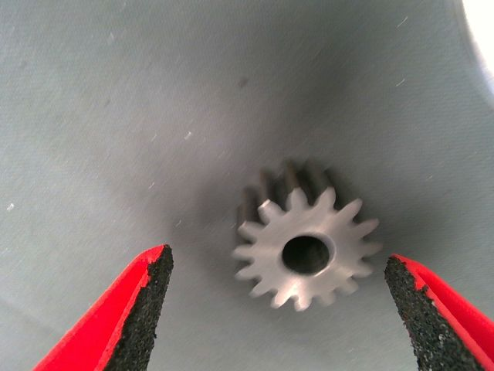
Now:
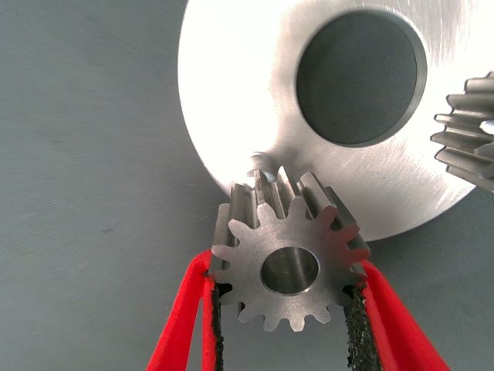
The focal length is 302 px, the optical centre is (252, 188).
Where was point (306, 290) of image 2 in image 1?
moved
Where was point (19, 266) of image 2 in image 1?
[60, 122]
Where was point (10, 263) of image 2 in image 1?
[45, 116]
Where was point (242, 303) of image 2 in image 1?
on the gripper
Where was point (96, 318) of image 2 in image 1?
[166, 226]
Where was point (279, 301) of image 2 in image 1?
moved
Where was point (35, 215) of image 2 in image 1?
[105, 29]
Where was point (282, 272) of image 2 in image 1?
moved
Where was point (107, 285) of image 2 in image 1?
[196, 175]
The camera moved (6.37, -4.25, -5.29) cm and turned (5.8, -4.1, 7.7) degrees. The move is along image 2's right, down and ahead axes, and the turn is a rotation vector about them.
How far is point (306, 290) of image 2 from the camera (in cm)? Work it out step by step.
Same point in image 1: it moved, so can't triangulate
Estimated depth ≈ 8.0 cm
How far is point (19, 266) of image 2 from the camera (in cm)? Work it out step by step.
Same point in image 1: (60, 122)
Lens distortion: small
With the camera's turn undone = (60, 122) rotated by (-5.8, 4.1, -7.7) degrees = (86, 179)
Parallax in y = 179 − 266 = -87 px
Pixels from centre = 179 − 188 = -9 px
Depth = (focal length × move down − pixels from centre × move ahead) / parallax = (302 × (-4.25) − (-9) × (-5.29)) / (-87) = (-1283.5 − 47.61) / (-87) = -1331.11 / (-87) = 15.3 cm
